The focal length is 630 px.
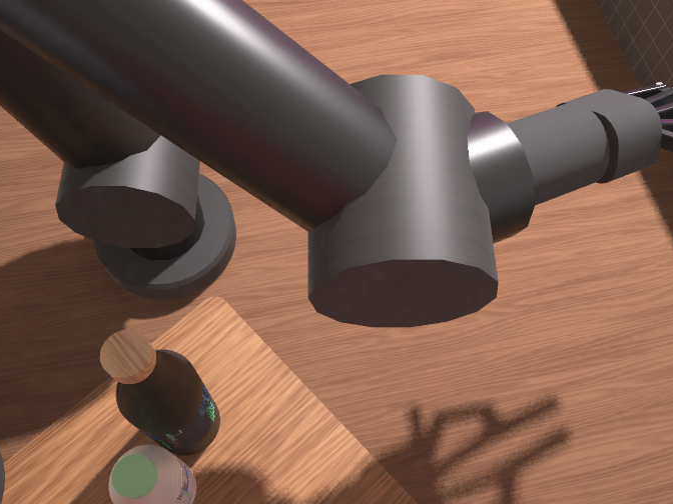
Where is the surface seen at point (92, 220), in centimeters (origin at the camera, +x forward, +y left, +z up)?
(51.1, 19.7, 2.6)

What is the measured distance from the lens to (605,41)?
32.59 inches

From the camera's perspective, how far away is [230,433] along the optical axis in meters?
0.589

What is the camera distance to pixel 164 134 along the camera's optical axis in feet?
1.076

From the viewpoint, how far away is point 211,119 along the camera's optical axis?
1.006 feet

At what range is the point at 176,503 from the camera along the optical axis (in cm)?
50.4

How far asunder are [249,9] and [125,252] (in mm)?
372

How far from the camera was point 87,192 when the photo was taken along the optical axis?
471 millimetres

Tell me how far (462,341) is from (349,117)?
0.373 m

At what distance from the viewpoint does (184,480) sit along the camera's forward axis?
20.10 inches

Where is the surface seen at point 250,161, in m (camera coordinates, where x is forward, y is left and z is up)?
(0.320, 0.044, 0.046)

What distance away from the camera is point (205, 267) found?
62.3 cm

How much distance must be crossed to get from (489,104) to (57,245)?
52.4cm

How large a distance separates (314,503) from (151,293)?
0.255 metres

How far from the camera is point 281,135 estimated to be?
0.312 meters

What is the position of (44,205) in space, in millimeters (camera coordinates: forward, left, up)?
(683, 315, 50)
